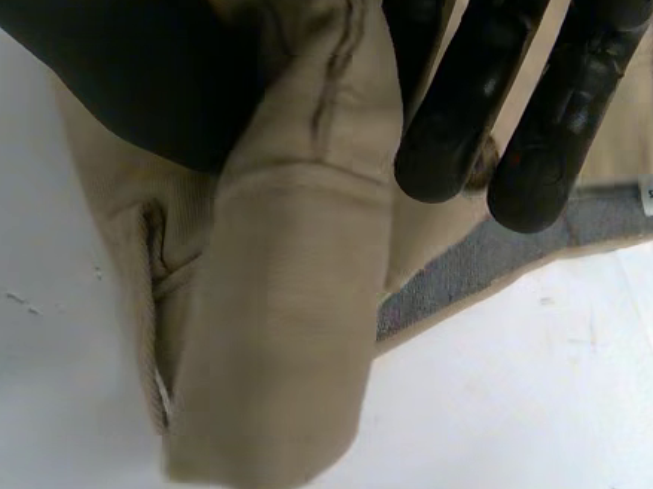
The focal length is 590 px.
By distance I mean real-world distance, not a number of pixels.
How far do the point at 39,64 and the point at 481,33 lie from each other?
0.098m

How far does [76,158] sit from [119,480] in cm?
7.0

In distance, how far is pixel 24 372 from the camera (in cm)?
12.1

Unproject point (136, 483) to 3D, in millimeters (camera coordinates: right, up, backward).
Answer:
(-40, -51, -128)

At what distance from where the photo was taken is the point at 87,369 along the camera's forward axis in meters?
0.127

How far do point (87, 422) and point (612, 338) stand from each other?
183mm

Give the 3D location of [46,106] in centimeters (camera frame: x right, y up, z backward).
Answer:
(-6.3, 3.1, -13.2)

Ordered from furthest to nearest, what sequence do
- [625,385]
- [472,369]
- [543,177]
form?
1. [625,385]
2. [472,369]
3. [543,177]

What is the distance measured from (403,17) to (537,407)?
13.4 cm

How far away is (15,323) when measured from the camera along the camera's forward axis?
12.2 cm

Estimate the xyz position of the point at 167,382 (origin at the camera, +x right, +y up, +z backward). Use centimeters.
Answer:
(-3.5, -3.0, -13.0)

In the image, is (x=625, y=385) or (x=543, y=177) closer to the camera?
(x=543, y=177)

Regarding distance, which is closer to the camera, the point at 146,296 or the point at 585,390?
the point at 146,296

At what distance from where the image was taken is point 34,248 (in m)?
0.126

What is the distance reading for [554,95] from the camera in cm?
11.1

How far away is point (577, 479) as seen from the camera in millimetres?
195

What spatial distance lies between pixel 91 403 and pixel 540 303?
5.70 inches

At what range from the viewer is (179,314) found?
12.6 centimetres

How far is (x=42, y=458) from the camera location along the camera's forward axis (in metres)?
0.120

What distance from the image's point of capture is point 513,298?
0.195 m

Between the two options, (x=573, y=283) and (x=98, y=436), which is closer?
(x=98, y=436)

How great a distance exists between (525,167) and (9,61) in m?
0.113

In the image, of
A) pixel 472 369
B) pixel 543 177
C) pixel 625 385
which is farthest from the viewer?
pixel 625 385
